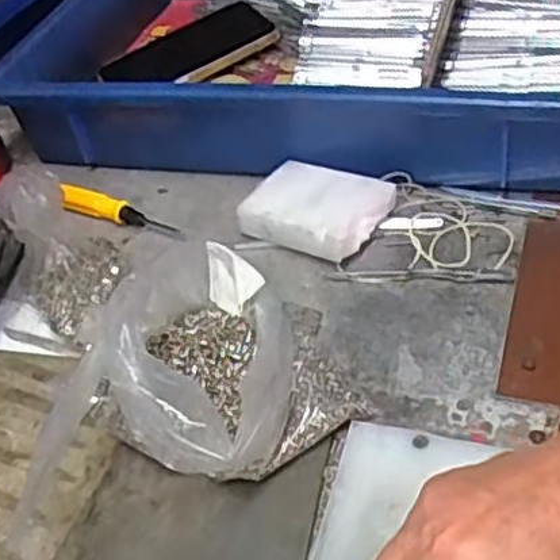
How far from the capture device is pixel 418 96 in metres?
0.457

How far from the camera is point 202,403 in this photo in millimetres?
367

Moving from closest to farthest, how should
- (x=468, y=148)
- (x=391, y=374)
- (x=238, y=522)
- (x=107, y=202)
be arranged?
1. (x=238, y=522)
2. (x=391, y=374)
3. (x=468, y=148)
4. (x=107, y=202)

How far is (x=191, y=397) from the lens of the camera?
1.209 feet

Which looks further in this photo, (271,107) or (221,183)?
(221,183)

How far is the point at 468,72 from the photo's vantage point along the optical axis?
20.03 inches

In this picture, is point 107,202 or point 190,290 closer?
point 190,290

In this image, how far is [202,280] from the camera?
1.508 feet

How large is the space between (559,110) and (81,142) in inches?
12.84

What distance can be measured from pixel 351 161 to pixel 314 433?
0.683 ft

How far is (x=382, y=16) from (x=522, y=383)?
12.09 inches

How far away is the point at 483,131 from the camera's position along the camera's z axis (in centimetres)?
46.4

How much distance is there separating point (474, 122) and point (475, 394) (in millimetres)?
162

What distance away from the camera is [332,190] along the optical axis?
0.494m

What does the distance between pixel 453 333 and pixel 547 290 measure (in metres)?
0.057

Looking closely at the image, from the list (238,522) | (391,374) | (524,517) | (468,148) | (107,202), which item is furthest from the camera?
(107,202)

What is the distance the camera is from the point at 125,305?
395 millimetres

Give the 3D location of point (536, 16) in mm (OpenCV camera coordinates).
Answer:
(179, -183, 544)

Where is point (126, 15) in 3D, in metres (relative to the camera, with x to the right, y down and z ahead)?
(-0.141, -0.244, 0.736)

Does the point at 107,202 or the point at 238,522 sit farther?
the point at 107,202

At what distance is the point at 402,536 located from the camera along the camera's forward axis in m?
0.266

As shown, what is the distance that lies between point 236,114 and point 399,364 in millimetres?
199

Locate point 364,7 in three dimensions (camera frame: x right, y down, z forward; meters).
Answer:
(0.063, -0.203, 0.587)
